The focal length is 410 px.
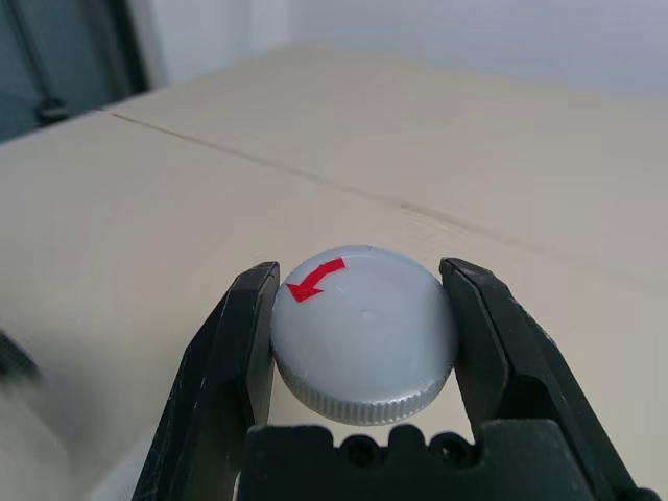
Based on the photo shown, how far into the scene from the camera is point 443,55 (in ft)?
2.993

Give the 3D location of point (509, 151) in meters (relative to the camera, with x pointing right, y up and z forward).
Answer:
(0.265, 0.140, 0.594)

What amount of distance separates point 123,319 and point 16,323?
9.4 centimetres

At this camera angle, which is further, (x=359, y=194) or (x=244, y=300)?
(x=359, y=194)

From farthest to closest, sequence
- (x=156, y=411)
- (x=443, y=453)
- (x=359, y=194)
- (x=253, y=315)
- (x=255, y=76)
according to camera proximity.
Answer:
(x=255, y=76) → (x=359, y=194) → (x=156, y=411) → (x=253, y=315) → (x=443, y=453)

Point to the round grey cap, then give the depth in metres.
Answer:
[364, 332], 0.103 metres

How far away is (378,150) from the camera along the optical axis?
1.972ft

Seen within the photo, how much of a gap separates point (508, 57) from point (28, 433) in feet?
3.164

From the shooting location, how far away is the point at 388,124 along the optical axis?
680mm

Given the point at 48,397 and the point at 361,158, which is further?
the point at 361,158

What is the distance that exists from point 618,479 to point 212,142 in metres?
0.649

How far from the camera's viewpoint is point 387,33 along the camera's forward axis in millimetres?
954

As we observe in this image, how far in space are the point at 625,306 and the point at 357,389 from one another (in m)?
0.367

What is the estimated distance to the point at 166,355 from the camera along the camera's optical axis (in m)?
0.326

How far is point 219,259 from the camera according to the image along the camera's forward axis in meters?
0.415

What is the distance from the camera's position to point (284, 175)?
54.8 centimetres

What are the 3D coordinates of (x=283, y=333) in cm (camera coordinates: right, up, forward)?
(-1.1, -2.1, 10.5)

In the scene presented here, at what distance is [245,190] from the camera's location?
1.705 feet
